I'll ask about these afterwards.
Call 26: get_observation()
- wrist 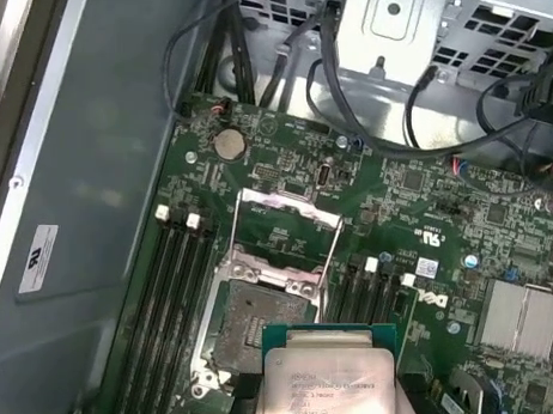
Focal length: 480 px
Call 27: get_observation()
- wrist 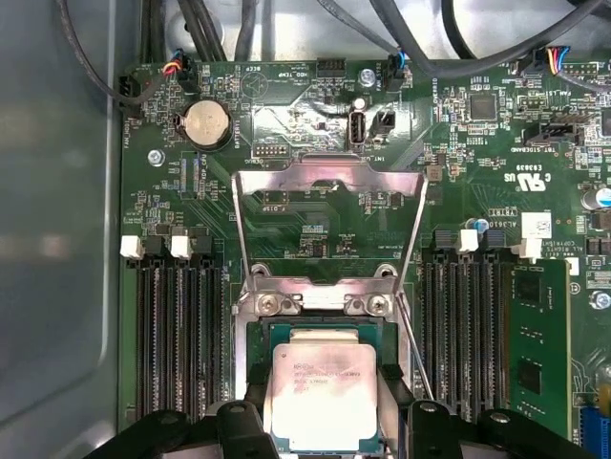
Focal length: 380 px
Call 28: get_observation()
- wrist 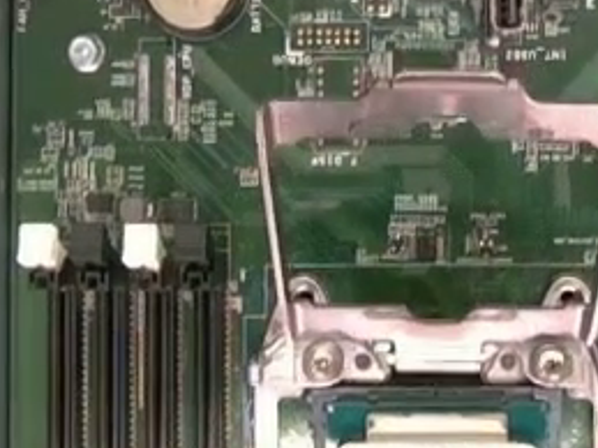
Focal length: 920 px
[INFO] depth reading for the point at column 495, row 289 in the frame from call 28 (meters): 0.19
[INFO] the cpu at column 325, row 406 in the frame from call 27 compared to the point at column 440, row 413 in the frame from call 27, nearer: point at column 440, row 413 in the frame from call 27
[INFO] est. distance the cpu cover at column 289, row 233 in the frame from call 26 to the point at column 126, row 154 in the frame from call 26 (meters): 0.11
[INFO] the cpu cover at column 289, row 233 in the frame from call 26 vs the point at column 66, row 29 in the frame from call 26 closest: point at column 66, row 29 in the frame from call 26
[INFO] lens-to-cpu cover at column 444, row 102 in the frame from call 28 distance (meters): 0.19
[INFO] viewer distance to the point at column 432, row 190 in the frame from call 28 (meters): 0.19
